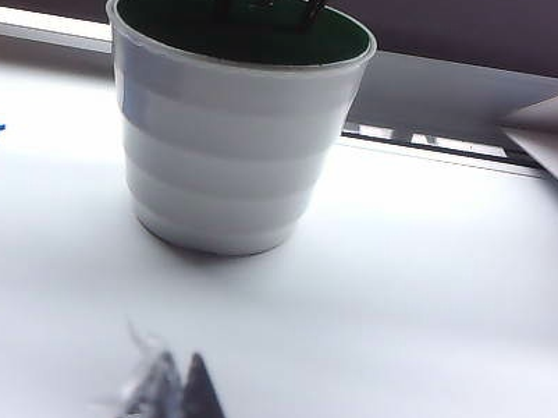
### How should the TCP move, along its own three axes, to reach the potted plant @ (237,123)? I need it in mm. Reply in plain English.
Move the gripper 6 mm to the right, 80 mm down and 226 mm forward.

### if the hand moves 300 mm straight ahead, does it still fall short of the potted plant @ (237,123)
Nope

